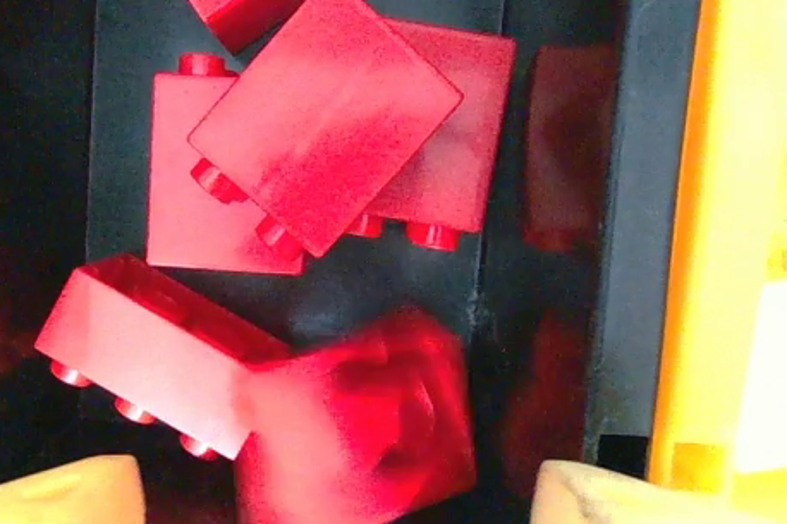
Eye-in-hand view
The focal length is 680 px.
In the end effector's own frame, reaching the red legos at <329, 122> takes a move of 0.003 m to the left, 0.039 m up and 0.046 m forward.
